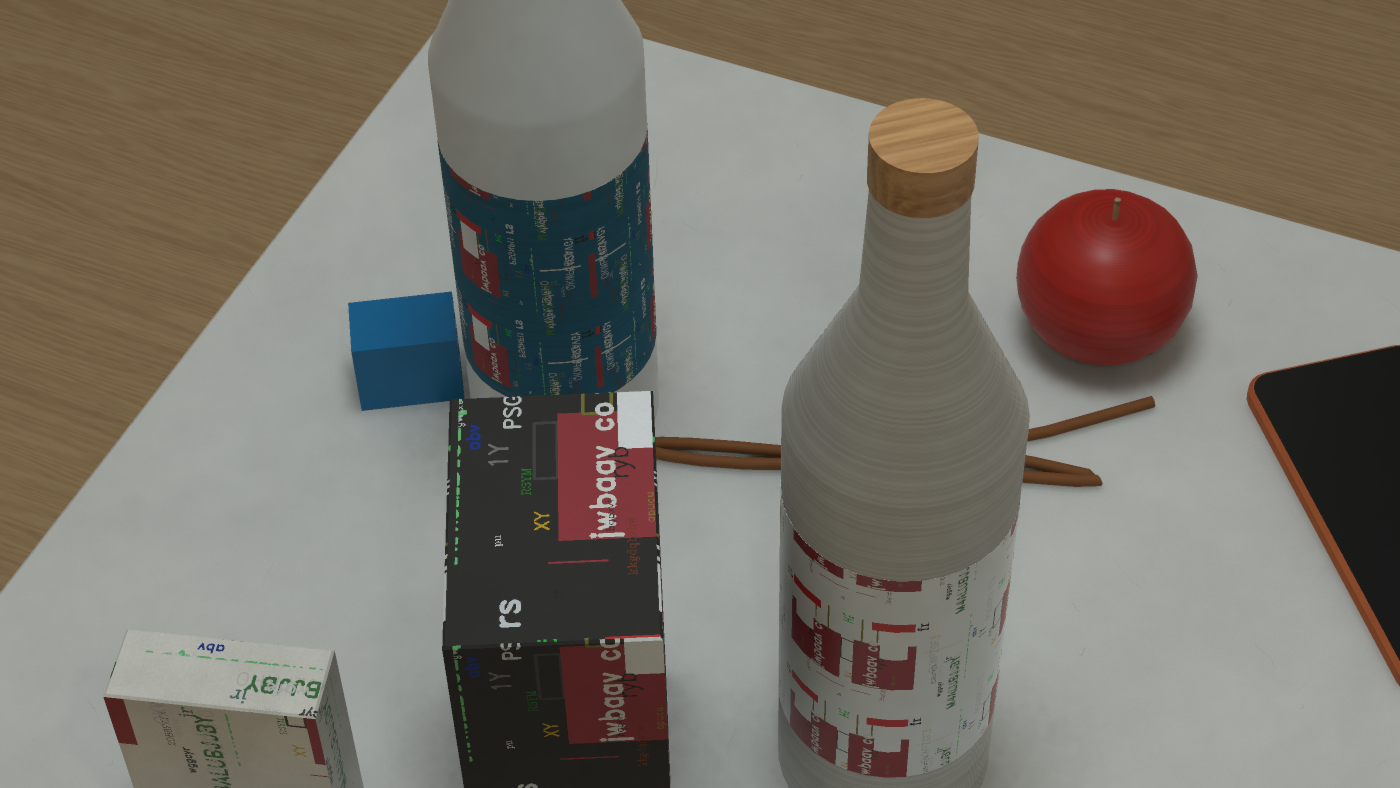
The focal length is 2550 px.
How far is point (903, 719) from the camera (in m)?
0.84
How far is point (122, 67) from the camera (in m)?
2.13
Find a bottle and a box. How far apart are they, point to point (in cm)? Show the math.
Bottle: pixel (900, 490), depth ~ 75.6 cm
Box: pixel (555, 592), depth ~ 77.5 cm
Offset across the image ~ 10.8 cm
Depth offset = 77.5 - 75.6 = 1.9 cm
Distance = sqrt(offset across the image**2 + depth offset**2) = sqrt(10.8**2 + 1.9**2) = 11.0 cm
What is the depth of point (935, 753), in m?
0.86
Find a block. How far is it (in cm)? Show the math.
Location: (405, 351)
Edge pixels: (399, 297), (411, 404)
Span in the image = sqrt((411 - 399)**2 + (404 - 297)**2) = 108 px
Physical span ~ 4.4 cm
Distance from the camera = focal length * physical span / span in the image = 2550 * 4.4 / 108 = 103.9 cm
